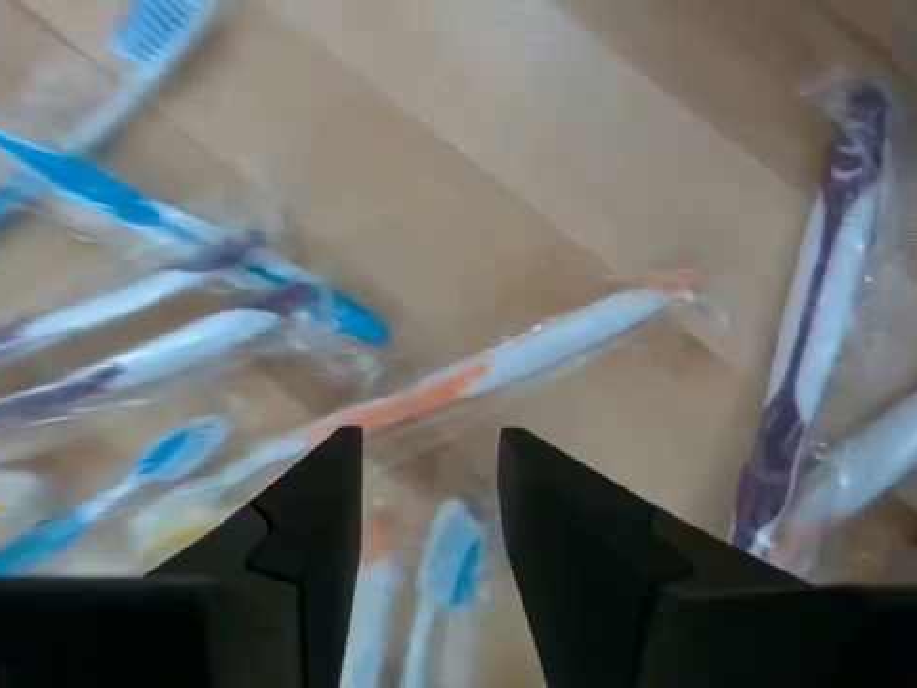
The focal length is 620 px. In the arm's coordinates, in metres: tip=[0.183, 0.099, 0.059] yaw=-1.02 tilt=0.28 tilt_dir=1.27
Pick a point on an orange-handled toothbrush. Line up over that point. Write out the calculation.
Orange-handled toothbrush: pixel (526, 362)
Spot straight below the gripper: (457, 374)
Offset right in the image ≈ 0.020 m
Offset up in the image ≈ 0.004 m
Image right, in the arm's axes = (cos(yaw), sin(yaw)) = (cos(-1.02), sin(-1.02)) = (0.523, -0.852)
Image up, in the arm's axes = (-sin(yaw), cos(yaw)) = (0.852, 0.523)
Move = offset right * image right + offset up * image up = 0.020 * (0.523, -0.852) + 0.004 * (0.852, 0.523) = (0.014, -0.015) m
Target = tip + move = (0.183, 0.099) + (0.014, -0.015) = (0.197, 0.084) m
Length of the move = sqrt(0.014^2 + (-0.015)^2) = 0.021 m
Lined up before the move (within 0.02 m)? 0.021 >= 0.02, so no
